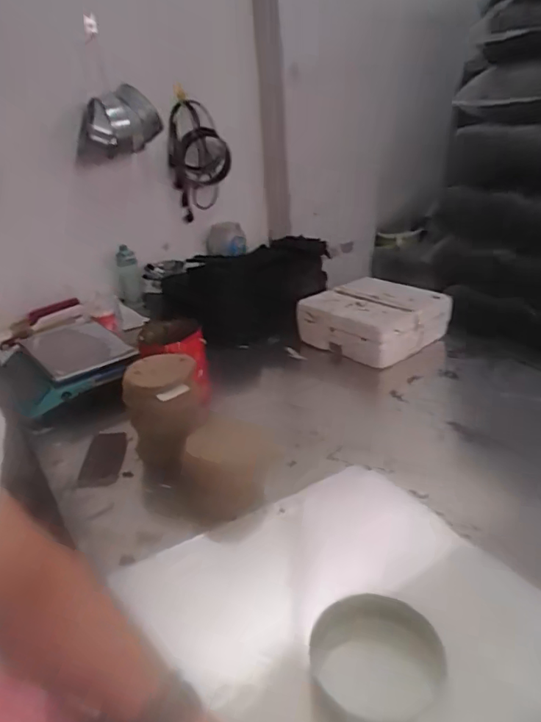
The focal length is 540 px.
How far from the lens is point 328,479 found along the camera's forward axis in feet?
3.46

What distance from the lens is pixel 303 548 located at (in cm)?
93.2

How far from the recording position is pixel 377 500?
39.19 inches

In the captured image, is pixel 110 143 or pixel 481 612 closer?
pixel 481 612

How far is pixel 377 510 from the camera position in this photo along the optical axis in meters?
0.98

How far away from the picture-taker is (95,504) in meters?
1.03

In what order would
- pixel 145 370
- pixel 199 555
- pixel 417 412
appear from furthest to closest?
pixel 417 412 > pixel 145 370 > pixel 199 555

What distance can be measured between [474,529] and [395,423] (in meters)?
0.34

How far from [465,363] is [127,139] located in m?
1.24

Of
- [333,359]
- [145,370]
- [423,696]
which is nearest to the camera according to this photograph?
[423,696]

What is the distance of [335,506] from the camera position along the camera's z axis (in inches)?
39.15

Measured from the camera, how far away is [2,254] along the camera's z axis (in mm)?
1815

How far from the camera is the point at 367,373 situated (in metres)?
1.41

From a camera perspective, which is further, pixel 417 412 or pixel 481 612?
pixel 417 412

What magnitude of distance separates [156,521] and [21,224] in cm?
128.9

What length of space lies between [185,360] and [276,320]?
1.839ft

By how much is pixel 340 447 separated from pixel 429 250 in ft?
4.17

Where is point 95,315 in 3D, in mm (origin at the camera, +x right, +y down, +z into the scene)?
(-528, -136, 1626)

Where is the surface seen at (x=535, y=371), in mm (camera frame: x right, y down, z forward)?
(655, 26, 1333)

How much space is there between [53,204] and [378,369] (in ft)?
4.13

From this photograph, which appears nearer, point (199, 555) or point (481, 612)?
point (481, 612)

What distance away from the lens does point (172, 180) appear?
77.21 inches

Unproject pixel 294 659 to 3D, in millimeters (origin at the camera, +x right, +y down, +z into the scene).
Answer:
(35, 431, 780)
